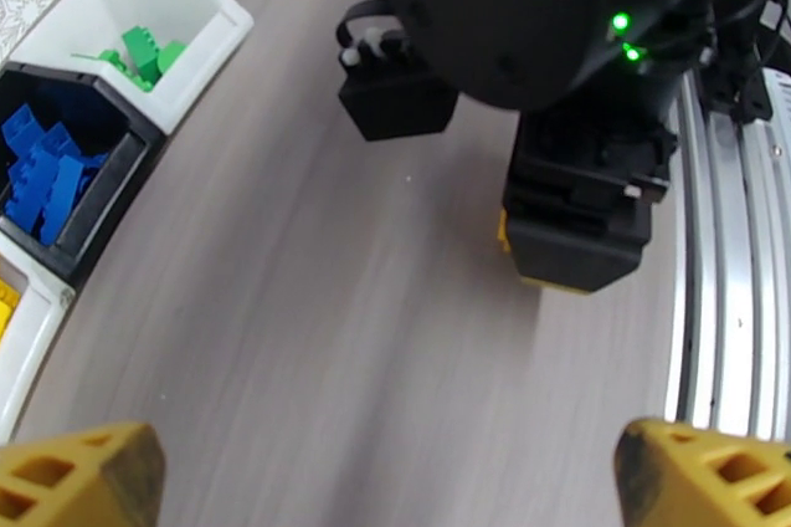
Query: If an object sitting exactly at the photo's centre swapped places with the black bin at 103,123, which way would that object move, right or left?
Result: Left
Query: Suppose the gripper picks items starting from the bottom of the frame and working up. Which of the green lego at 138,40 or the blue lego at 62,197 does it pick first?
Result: The blue lego
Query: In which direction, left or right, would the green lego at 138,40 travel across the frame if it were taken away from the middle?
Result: Left
